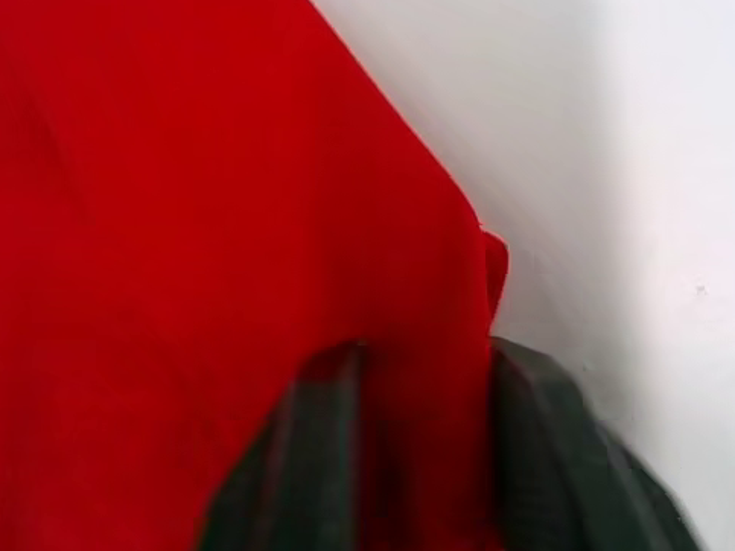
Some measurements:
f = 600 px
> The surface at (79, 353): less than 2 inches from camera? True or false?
false
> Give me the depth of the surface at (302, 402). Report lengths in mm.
about 72 millimeters
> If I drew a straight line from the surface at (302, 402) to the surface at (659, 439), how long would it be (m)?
about 0.060 meters
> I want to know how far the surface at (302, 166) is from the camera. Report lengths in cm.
about 9.8 centimeters
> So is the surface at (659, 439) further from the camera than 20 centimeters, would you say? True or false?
false
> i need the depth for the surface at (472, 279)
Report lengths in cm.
about 8.4 centimeters
